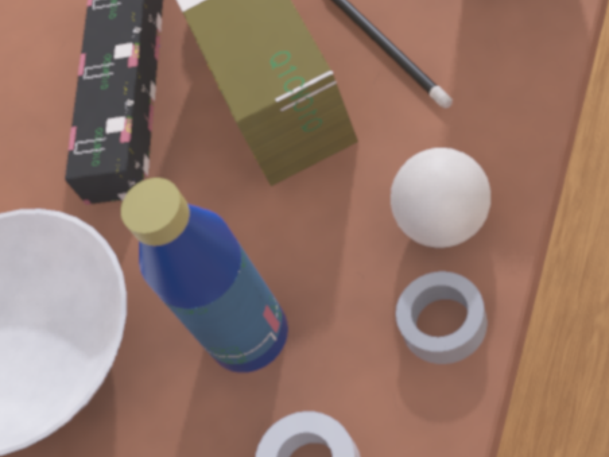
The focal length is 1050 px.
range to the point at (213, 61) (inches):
25
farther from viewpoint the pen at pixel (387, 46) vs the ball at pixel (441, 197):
pen
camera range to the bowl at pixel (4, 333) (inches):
26
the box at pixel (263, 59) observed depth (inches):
25
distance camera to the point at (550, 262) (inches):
59
